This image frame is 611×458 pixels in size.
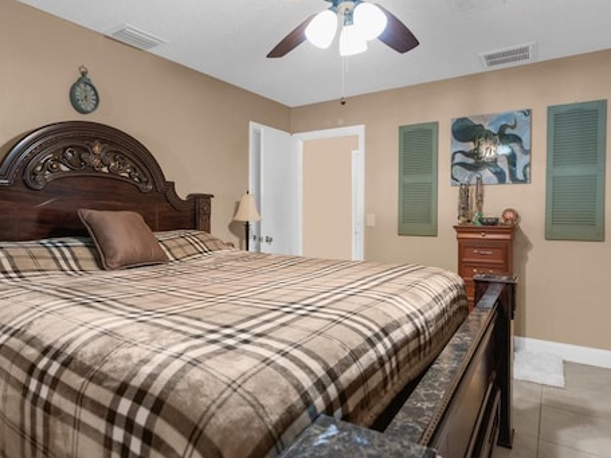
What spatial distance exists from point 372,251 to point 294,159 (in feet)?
4.91

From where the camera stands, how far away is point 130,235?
2.33m

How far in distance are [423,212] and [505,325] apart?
217 centimetres

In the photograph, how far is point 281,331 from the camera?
1.06 meters

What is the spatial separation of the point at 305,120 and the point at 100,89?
2.53m

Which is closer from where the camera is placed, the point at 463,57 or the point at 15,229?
the point at 15,229

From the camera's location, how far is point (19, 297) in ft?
4.53

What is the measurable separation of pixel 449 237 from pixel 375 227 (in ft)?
2.50

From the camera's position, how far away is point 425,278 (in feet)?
6.39

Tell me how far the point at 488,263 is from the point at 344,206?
296 cm

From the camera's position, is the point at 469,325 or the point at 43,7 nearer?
the point at 469,325

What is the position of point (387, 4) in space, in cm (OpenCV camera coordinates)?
(51, -141, 249)

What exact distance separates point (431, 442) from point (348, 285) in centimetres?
98

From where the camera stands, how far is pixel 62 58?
2.55 meters

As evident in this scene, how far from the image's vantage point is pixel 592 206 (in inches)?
133

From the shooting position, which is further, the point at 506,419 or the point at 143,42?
the point at 143,42

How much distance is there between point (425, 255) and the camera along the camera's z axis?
4.12 m

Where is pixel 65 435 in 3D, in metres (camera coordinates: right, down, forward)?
(-0.54, 0.47, 0.86)

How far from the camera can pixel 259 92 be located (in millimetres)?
4238

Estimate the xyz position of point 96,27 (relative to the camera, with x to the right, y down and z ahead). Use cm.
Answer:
(-149, -143, 267)

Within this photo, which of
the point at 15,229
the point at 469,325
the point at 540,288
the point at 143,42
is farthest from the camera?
the point at 540,288

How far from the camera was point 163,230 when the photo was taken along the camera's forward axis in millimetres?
3118

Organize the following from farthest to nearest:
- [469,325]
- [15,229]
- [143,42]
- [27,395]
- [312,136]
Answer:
[312,136], [143,42], [15,229], [469,325], [27,395]
